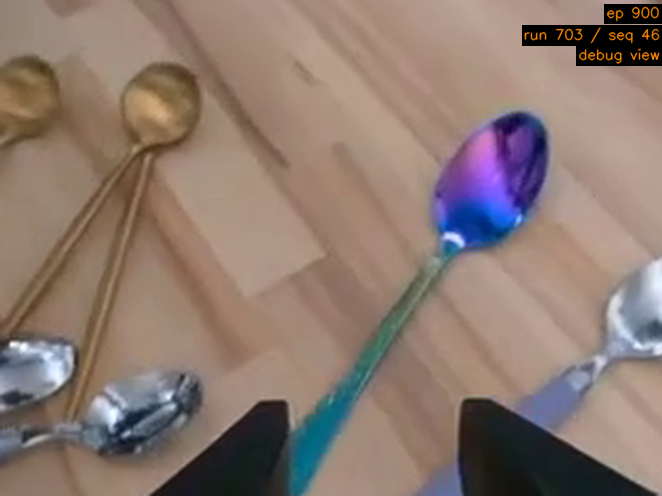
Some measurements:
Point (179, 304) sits 34 cm from the camera.
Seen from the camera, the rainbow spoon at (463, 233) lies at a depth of 35 cm.
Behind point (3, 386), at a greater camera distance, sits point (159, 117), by 7 cm.
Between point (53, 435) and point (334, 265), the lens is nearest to point (53, 435).
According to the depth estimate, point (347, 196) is 37 cm from the camera.
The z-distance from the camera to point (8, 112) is 38 cm.
